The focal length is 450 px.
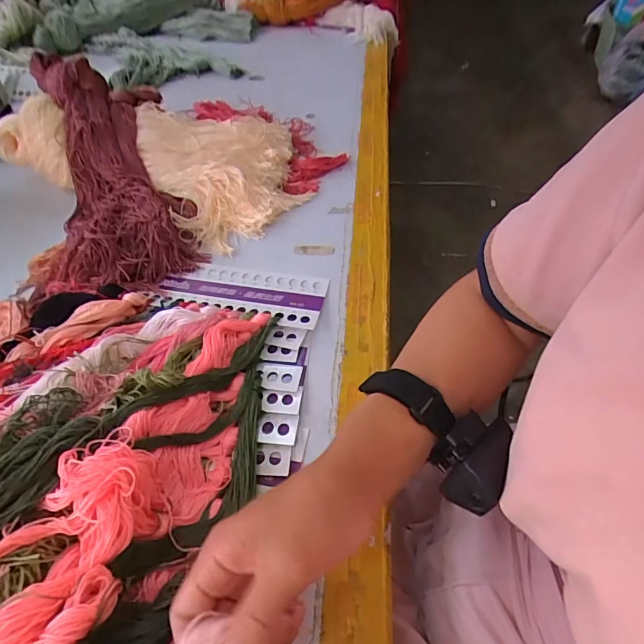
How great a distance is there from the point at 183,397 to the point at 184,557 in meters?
0.117

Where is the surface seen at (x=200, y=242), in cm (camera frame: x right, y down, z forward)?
(-14.7, -9.6, 54.6)

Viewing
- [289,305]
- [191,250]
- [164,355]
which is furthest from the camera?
[191,250]

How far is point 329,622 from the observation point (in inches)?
11.62

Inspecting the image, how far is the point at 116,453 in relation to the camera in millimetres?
301

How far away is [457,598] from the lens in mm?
324

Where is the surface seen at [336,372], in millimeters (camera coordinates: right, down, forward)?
(13, 47, 421)

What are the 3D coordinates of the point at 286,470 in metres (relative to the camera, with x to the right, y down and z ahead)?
(-0.028, 0.117, 0.357)

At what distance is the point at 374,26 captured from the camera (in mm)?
1116

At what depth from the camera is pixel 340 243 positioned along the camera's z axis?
0.550 meters

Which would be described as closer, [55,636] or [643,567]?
[643,567]

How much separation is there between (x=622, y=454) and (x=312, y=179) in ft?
1.760

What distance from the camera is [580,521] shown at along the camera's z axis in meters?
0.207

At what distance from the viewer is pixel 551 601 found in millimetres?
280

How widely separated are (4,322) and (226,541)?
37.1 cm

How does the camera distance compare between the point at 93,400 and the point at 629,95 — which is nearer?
the point at 93,400

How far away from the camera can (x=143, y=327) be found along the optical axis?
437 millimetres

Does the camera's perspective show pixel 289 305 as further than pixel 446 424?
Yes

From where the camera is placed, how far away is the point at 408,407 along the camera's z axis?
30.2 cm

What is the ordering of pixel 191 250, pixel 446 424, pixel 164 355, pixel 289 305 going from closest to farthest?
pixel 446 424 < pixel 164 355 < pixel 289 305 < pixel 191 250

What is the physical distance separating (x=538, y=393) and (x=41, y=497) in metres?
0.310

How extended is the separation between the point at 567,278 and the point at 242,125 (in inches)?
21.70

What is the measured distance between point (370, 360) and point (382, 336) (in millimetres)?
30
